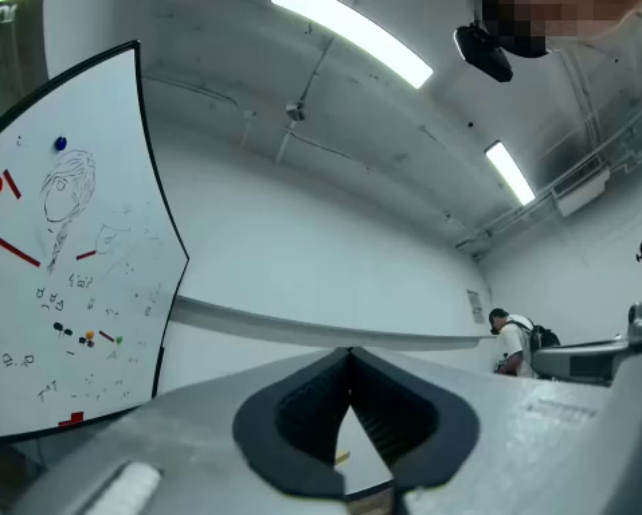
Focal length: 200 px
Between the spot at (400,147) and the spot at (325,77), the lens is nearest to the spot at (325,77).
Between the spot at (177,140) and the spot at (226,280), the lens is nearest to the spot at (226,280).
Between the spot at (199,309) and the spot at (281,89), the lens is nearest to the spot at (199,309).
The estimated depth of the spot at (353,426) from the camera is 1.32 m.
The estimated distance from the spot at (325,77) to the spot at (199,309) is 2.19 m.
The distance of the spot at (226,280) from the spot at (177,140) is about 1.50 m.
